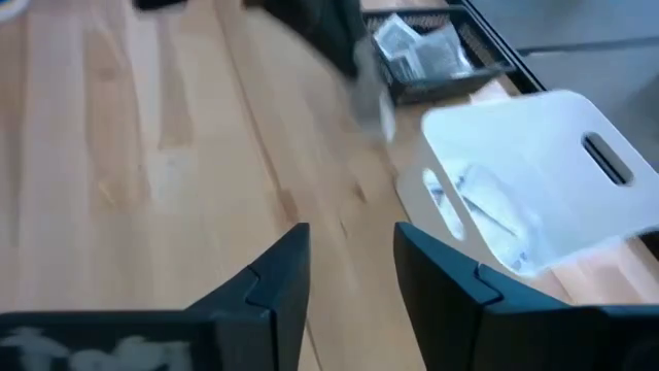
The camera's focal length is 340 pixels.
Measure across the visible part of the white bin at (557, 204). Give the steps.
Physical size ≈ 15.4 cm
Edge pixels: (515, 99), (541, 270)
Apparent size = sqrt((541 - 515)^2 + (270 - 99)^2) = 173 px
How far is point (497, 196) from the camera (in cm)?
32.7
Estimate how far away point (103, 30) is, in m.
0.352
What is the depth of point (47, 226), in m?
0.243
